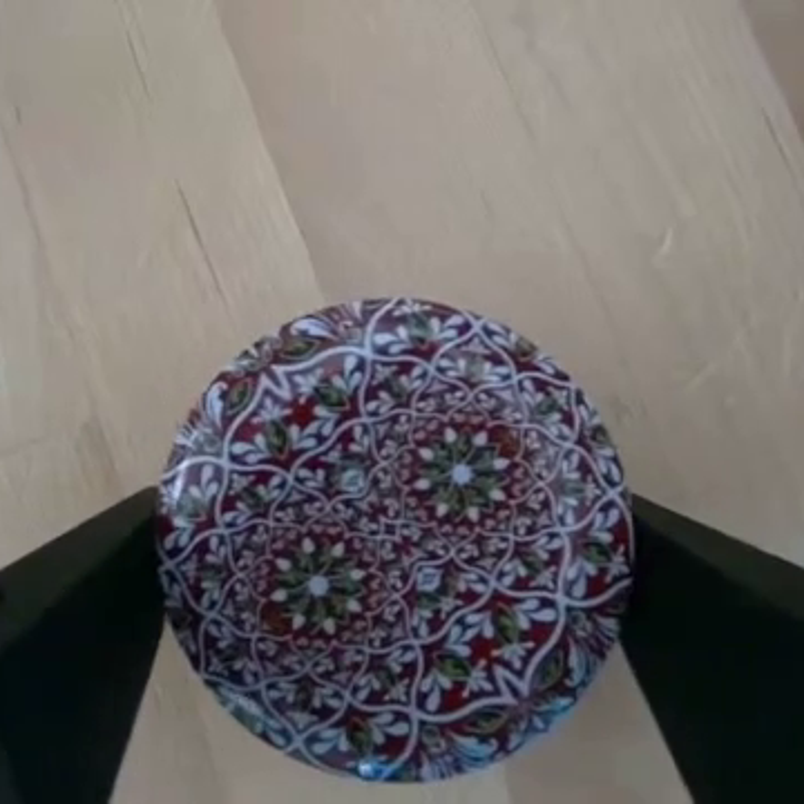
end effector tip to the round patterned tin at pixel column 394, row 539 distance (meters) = 0.02
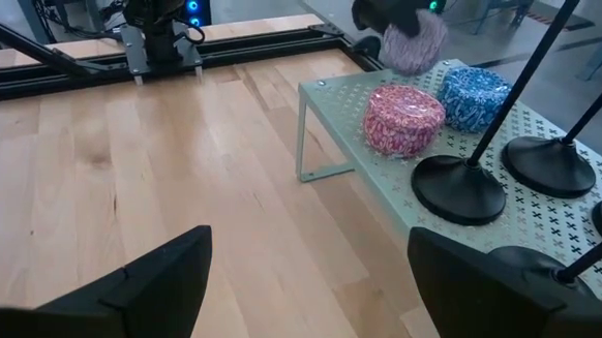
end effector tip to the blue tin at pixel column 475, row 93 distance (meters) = 0.26
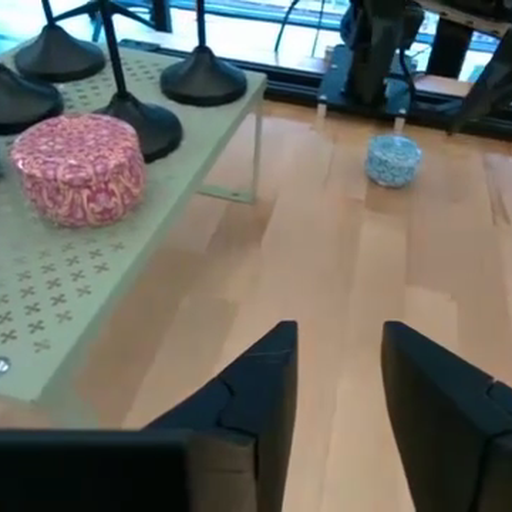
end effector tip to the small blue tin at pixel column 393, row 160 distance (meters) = 0.43
